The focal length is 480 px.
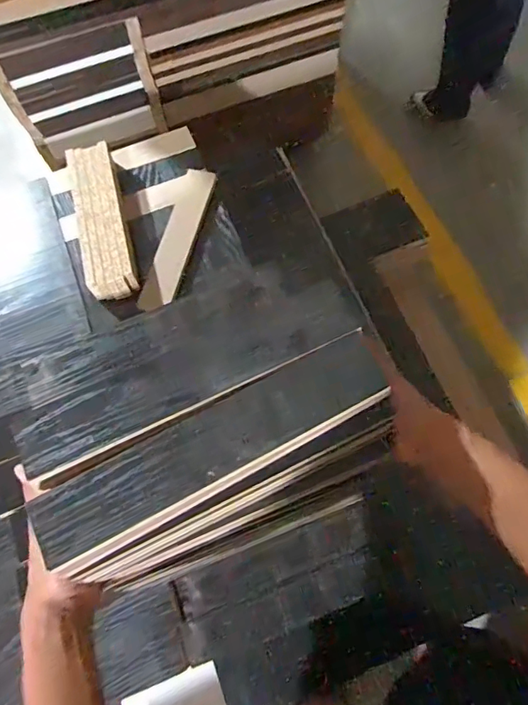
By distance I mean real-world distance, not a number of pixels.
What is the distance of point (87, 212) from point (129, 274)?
0.144 m

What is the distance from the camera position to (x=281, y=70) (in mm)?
1439

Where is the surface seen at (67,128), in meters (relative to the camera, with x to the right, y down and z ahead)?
(-0.545, -0.622, 1.332)

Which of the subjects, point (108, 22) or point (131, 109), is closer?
point (108, 22)

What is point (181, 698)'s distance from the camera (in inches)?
47.90

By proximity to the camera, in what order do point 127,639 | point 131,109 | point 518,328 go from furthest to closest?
point 518,328
point 131,109
point 127,639

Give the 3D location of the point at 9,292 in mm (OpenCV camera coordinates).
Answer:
(-460, -109, 869)

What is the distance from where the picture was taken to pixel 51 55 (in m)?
1.147

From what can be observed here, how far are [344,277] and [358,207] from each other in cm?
25.3

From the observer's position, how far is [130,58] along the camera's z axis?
4.005 ft

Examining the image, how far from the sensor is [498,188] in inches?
76.53

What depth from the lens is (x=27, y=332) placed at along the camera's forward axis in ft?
2.744

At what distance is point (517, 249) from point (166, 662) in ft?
6.668

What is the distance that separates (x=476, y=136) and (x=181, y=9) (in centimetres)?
126.7

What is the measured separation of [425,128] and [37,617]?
82.90 inches

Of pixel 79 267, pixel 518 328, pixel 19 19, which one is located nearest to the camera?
pixel 79 267

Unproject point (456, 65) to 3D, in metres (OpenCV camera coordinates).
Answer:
(0.715, -1.069, 1.789)

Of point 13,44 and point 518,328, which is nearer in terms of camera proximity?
point 13,44

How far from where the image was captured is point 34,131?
50.86 inches

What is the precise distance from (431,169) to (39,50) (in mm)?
1535

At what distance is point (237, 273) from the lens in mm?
881

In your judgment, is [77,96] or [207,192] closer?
[207,192]

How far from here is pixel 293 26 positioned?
1.322 meters
